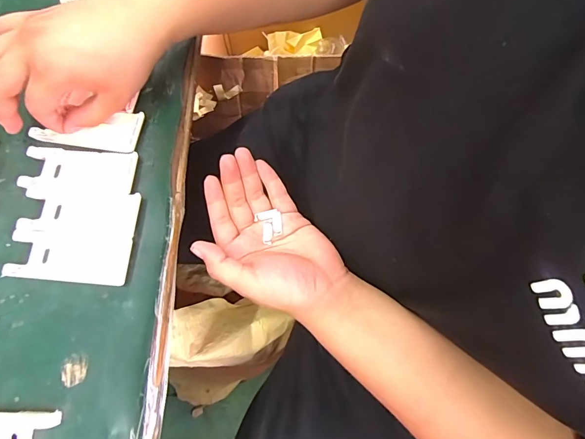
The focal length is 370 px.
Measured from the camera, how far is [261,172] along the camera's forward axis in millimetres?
355

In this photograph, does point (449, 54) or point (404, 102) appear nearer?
point (449, 54)

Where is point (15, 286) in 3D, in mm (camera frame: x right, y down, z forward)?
(-235, 56, 308)

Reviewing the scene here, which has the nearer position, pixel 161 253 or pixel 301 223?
pixel 161 253

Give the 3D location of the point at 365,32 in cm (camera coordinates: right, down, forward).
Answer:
(5.2, -13.4, 25.9)

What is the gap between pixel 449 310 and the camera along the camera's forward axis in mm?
271

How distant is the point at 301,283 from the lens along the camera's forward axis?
30.8 cm

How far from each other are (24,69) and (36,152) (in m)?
0.086

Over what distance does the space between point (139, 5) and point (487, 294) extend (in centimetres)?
32.6

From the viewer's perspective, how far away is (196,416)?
936 mm

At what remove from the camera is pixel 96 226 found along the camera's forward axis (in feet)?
1.044

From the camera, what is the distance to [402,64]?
23.8 centimetres

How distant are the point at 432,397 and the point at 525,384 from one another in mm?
82

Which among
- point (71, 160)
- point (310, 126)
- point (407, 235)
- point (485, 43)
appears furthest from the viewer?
point (310, 126)

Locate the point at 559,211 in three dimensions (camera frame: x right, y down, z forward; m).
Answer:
(0.129, -0.005, 0.186)

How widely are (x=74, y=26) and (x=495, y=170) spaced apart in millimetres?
306

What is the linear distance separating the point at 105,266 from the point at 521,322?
0.298 m

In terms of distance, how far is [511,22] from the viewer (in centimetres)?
17.9

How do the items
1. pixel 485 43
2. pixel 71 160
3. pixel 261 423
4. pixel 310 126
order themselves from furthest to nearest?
pixel 261 423, pixel 310 126, pixel 71 160, pixel 485 43

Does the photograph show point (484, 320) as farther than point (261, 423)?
No

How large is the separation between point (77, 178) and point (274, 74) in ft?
1.307

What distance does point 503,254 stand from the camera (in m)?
0.217

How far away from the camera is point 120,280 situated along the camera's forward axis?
30.1 centimetres
